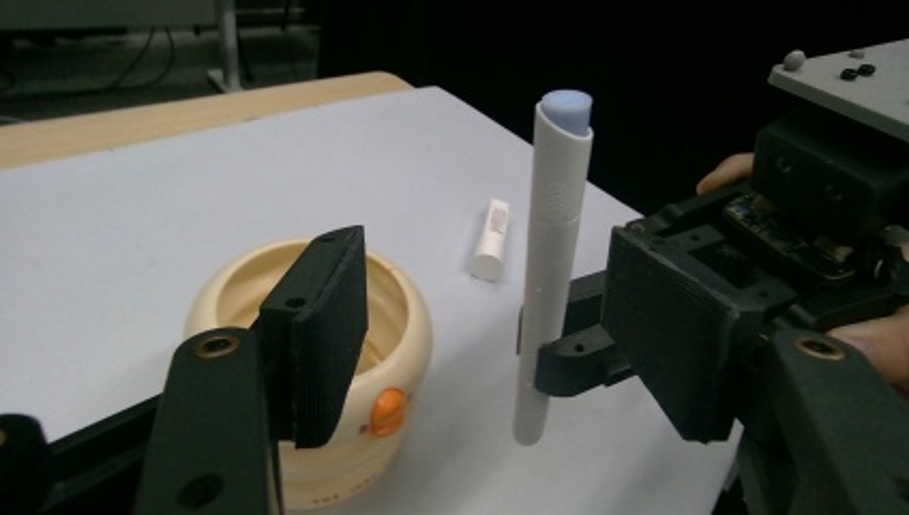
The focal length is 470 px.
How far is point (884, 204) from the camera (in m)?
0.139
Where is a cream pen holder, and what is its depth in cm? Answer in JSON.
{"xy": [329, 473], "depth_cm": 19.3}
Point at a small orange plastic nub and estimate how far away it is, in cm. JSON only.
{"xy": [386, 421], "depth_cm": 17.8}
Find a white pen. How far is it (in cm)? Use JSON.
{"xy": [562, 134], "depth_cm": 10.0}
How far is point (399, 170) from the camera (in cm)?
46.2
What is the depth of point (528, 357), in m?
0.148
